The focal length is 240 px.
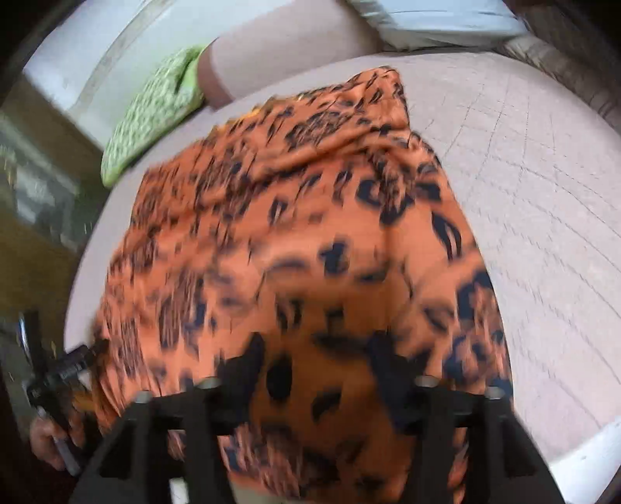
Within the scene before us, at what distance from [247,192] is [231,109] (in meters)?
0.475

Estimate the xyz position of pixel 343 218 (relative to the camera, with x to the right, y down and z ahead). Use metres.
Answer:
(0.022, -0.041, 0.183)

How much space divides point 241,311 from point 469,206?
208 millimetres

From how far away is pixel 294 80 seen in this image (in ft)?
1.501

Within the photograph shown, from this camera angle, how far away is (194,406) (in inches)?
2.48

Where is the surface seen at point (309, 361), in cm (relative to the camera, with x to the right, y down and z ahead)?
(-0.4, 5.7, 14.7)

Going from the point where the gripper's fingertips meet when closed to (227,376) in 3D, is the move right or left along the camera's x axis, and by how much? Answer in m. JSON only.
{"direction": "left", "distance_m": 0.034}

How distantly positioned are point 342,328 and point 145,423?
12.1 cm

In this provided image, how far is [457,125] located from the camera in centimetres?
21.4

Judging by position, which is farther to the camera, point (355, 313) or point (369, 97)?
point (369, 97)

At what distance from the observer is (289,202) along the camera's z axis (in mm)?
215

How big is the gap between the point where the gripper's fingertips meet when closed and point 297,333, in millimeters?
32

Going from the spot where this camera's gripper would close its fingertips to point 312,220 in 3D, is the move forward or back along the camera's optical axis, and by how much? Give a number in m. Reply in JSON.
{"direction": "forward", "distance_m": 0.064}

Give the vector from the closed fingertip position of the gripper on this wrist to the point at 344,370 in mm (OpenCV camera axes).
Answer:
(17, 23, 7)

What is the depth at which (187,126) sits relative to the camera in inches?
23.16

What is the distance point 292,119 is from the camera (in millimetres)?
264

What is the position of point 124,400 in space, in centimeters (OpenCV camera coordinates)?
(-24.3, 16.4, 20.5)

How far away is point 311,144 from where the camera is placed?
222 mm

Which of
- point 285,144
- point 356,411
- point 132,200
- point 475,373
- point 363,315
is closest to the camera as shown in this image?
point 475,373

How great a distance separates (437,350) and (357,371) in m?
0.048

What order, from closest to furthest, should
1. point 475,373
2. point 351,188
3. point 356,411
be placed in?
point 475,373 → point 356,411 → point 351,188

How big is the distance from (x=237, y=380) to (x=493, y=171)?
0.858 feet

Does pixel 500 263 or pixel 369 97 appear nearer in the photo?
pixel 500 263

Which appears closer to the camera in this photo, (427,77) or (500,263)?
(500,263)

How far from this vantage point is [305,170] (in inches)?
8.90

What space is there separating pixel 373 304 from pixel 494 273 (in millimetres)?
97

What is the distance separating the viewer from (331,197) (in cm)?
19.8
